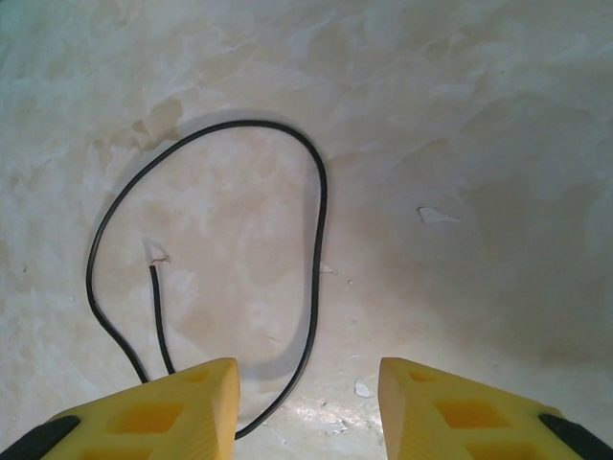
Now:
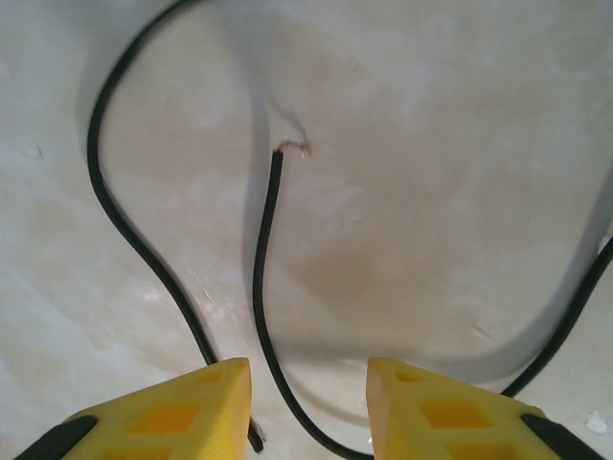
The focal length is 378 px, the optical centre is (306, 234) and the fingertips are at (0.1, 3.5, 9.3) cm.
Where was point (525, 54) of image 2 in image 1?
[244, 177]
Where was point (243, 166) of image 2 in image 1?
[146, 278]
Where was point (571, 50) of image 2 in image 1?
[263, 166]
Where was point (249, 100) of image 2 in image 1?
[142, 244]
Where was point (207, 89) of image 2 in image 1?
[126, 245]
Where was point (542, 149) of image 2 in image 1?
[267, 221]
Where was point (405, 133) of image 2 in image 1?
[205, 236]
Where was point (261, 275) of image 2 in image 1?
[162, 335]
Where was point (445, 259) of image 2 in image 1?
[242, 299]
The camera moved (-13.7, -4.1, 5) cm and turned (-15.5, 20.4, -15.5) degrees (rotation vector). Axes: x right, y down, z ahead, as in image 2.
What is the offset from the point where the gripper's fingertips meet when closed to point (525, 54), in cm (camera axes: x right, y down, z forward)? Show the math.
Match in image 1: (244, 177)
Lens distortion: small
With the camera's turn undone = (244, 177) rotated by (15.5, -20.4, 15.5) degrees = (116, 10)
Disparity in x = 116 - 525 = -409 px
Pixels from centre = 116 - 306 = -190 px
Depth = (focal length * move right - pixels from centre * move ahead) / disparity = (378 * (-13.7) - (-190) * 5) / (-409) = (-5178.6 - (-950)) / (-409) = -4228.6 / (-409) = 10.3 cm
Right of the camera = (x - centre x) * depth / focal length = (525 - 306) * 10.3 / 378 = 6.0 cm
Down from the camera = (y - centre y) * depth / focal length = (54 - 234) * 10.3 / 378 = -4.9 cm
Offset = (right, down, depth) - fingertips = (6.0, -4.9, 10.3) - (0.1, 3.5, 9.3) = (5.9, -8.4, 1.0) cm
Between the fingers? no
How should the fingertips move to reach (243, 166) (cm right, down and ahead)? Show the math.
Match in image 1: (146, 278)
Lens distortion: small
With the camera's turn undone = (146, 278) rotated by (15.5, -20.4, 15.5) degrees = (-49, 93)
Disparity in x = -49 - 243 = -292 px
Pixels from centre = -49 - 306 = -355 px
Depth = (focal length * move right - pixels from centre * move ahead) / disparity = (378 * (-13.7) - (-355) * 5) / (-292) = (-5178.6 - (-1775)) / (-292) = -3403.6 / (-292) = 11.7 cm
Right of the camera = (x - centre x) * depth / focal length = (243 - 306) * 11.7 / 378 = -1.9 cm
Down from the camera = (y - centre y) * depth / focal length = (166 - 234) * 11.7 / 378 = -2.1 cm
Offset = (right, down, depth) - fingertips = (-1.9, -2.1, 11.7) - (0.1, 3.5, 9.3) = (-2.0, -5.6, 2.4) cm
Between the fingers? no
